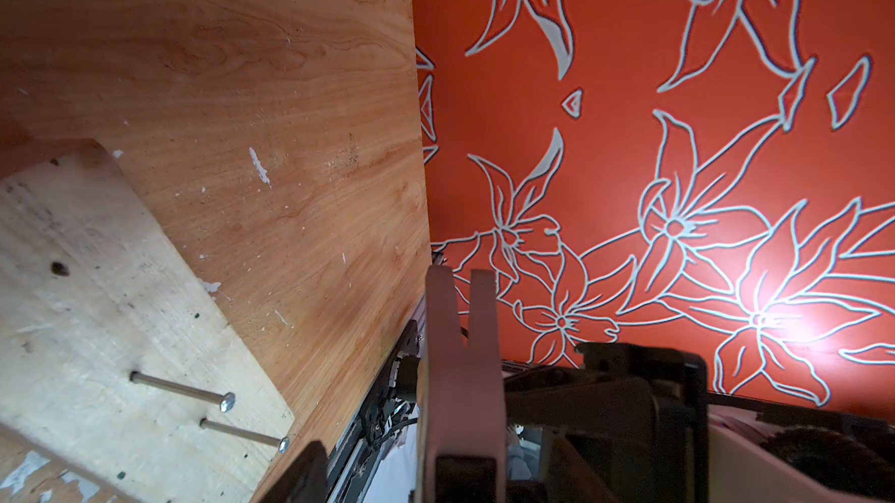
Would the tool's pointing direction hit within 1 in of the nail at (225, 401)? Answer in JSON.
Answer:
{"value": false}
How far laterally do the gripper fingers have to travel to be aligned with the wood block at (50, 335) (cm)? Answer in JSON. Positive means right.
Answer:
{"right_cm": -13.9}
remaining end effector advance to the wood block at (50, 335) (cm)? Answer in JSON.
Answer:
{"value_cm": 3.5}
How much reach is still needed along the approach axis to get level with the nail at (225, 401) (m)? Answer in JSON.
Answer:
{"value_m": 0.035}
